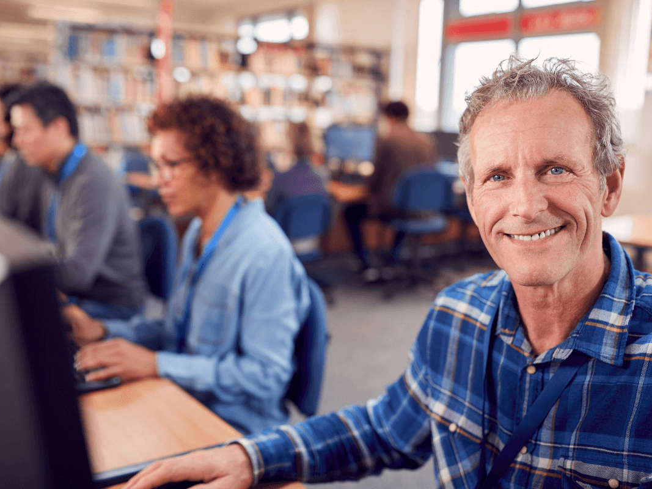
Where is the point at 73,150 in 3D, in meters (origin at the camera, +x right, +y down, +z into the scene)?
(-1.07, -0.40, 2.35)

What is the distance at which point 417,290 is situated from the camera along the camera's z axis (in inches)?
186

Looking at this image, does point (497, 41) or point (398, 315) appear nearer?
point (398, 315)

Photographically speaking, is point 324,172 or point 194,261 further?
point 324,172

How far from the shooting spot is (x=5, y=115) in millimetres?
3366

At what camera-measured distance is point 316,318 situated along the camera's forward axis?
136cm

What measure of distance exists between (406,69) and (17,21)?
35.3 feet

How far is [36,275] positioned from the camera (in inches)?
13.1

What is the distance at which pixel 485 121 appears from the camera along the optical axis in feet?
2.66

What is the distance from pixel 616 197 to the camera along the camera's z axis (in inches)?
32.8

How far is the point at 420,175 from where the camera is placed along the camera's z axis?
4.33 m

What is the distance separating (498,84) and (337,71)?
6.50 meters

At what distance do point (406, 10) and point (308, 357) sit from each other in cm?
781

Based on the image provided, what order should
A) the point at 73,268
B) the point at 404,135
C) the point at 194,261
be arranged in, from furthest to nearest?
the point at 404,135
the point at 73,268
the point at 194,261

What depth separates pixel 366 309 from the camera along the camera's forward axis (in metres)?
4.21

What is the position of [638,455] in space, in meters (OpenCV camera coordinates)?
(0.42, 0.28, 0.72)

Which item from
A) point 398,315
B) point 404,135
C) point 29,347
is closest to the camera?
point 29,347

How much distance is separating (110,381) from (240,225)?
1.60 ft

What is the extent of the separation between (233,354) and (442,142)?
5061mm

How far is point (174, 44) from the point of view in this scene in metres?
5.75

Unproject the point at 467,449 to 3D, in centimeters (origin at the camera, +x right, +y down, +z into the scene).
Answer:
(23, 33, 88)

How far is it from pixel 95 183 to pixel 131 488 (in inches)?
63.0

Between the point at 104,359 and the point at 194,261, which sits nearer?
the point at 104,359
